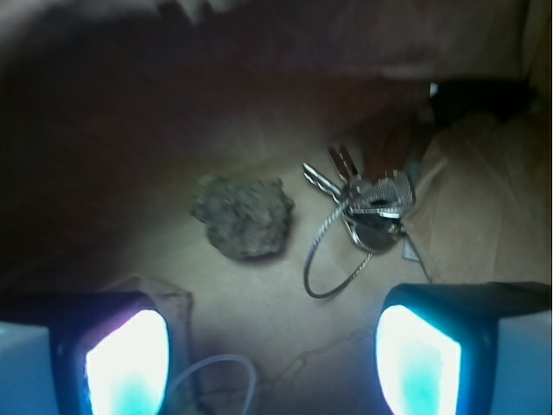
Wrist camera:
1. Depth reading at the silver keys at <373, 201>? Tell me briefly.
Roughly 11.3 centimetres from the viewpoint.
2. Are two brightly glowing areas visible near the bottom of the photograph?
Yes, two are visible.
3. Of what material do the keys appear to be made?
The keys appear to be made of metal.
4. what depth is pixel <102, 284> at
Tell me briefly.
Close to 11.7 centimetres.
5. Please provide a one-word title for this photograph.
Keys
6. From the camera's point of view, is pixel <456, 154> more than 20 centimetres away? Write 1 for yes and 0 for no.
0
